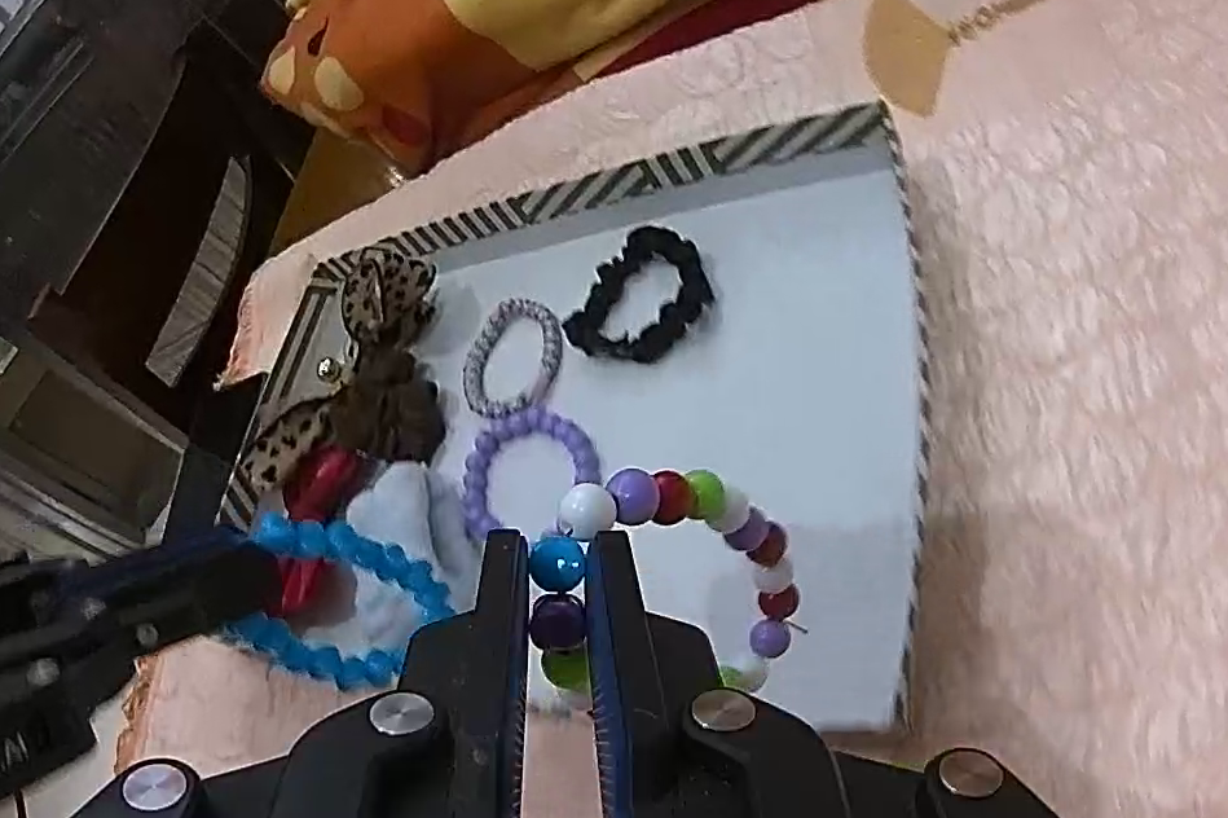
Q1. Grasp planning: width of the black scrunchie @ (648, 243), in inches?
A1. I'd estimate 2.5 inches.

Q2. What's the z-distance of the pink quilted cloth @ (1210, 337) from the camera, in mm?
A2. 191 millimeters from the camera.

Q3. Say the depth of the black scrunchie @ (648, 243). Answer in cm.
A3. Looks like 33.7 centimeters.

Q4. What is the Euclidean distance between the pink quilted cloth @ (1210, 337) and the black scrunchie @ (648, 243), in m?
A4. 0.229 meters or so.

